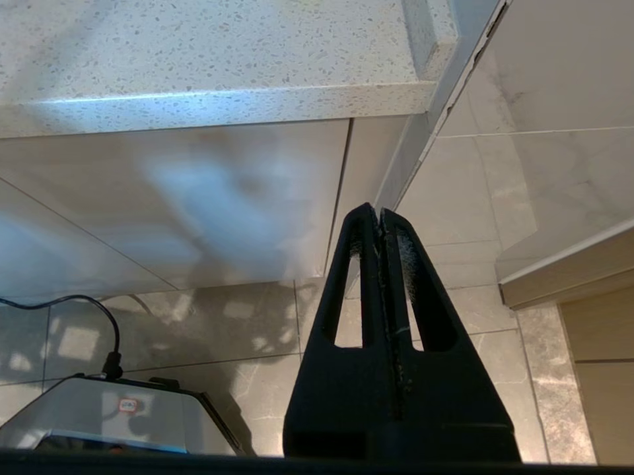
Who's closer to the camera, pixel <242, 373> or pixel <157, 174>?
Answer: Pixel <157, 174>
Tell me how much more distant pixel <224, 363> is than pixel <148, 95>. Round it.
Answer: About 77 centimetres
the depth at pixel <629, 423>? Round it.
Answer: About 96 centimetres
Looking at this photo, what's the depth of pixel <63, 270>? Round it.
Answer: About 78 centimetres
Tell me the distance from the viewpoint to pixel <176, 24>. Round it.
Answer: About 30 centimetres
